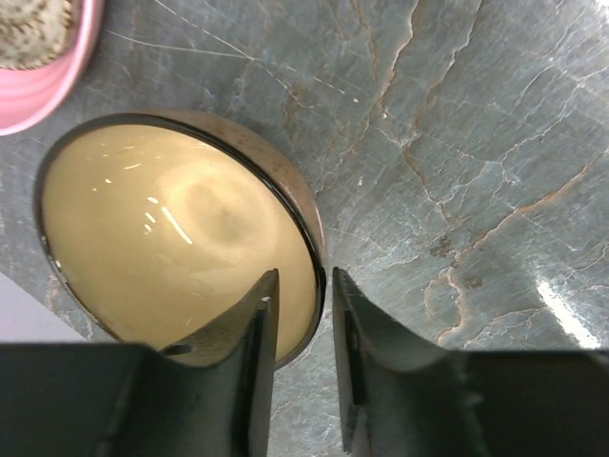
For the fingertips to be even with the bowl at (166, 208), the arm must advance 53 mm.
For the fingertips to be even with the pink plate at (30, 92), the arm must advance 93 mm.
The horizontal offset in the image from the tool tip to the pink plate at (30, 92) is 140 mm to the left.
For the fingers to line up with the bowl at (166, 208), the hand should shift 74 mm to the left.
